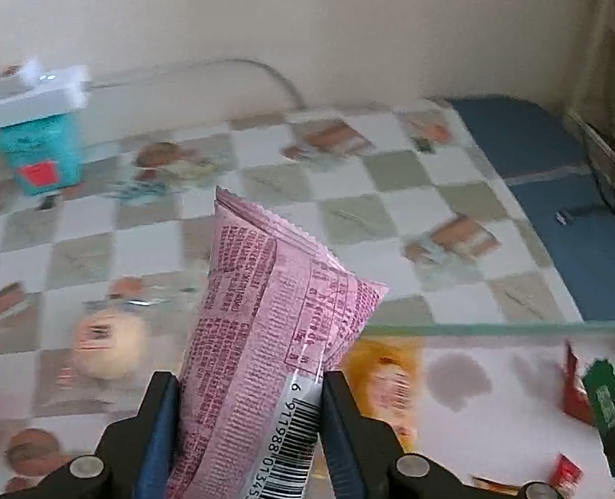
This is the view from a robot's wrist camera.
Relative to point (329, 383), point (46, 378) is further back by 19.8 centimetres.
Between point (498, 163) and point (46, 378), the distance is 52.4 centimetres.
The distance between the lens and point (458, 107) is 56.8 centimetres.
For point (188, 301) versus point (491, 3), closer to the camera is point (188, 301).
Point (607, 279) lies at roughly 39.4 centimetres from the camera.
